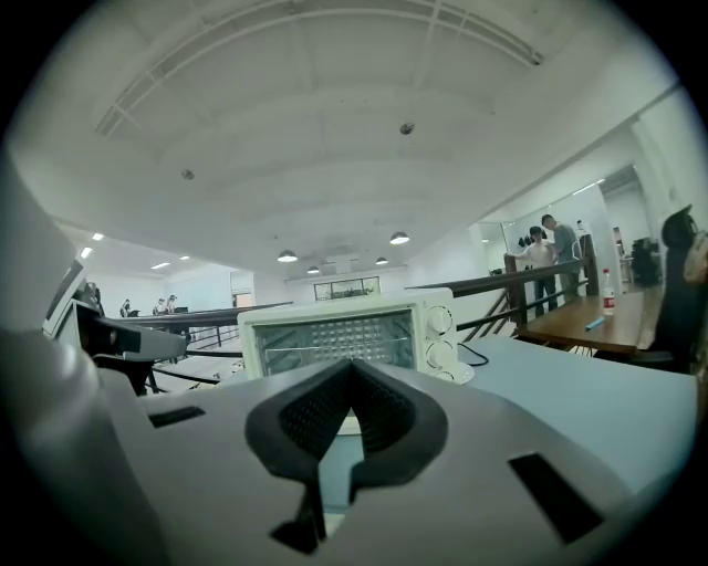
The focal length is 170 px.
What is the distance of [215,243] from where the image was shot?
10.456 feet

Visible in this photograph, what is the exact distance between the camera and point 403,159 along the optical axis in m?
2.815

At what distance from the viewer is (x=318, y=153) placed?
2.488 m

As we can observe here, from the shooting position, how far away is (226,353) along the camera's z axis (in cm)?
73.3

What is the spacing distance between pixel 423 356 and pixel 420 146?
3.622 m

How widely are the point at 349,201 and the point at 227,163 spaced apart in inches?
107.46

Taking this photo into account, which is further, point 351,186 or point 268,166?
point 351,186

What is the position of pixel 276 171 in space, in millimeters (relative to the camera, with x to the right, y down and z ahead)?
(-1505, -2067, 2665)

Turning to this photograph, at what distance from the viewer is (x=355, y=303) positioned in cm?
28.1

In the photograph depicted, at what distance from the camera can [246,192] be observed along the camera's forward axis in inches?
114.24

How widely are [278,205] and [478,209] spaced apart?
13.994 ft

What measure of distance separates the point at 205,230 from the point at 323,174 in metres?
2.794

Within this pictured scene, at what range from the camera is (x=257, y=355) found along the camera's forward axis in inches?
11.48

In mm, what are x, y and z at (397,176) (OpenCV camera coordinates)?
(917, -2272, 3229)

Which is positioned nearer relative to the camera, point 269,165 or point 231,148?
point 231,148

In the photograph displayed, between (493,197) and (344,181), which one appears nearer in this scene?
(493,197)

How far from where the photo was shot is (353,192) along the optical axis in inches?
142.76
